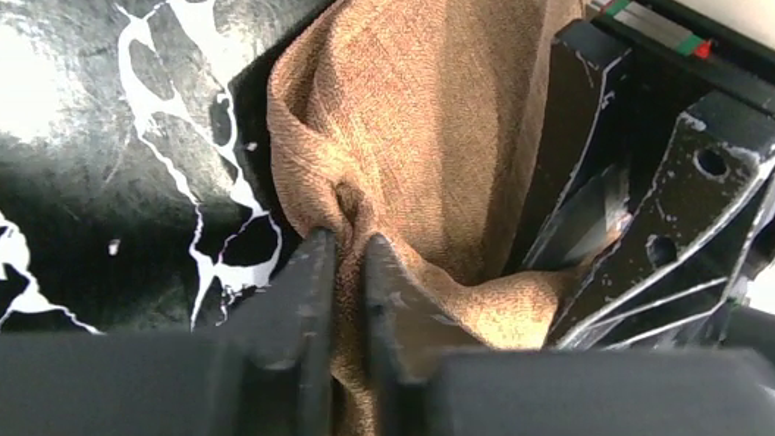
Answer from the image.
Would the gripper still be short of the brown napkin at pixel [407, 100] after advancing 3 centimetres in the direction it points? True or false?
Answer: true
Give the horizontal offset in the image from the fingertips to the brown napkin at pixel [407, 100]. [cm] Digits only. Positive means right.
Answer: +1.5
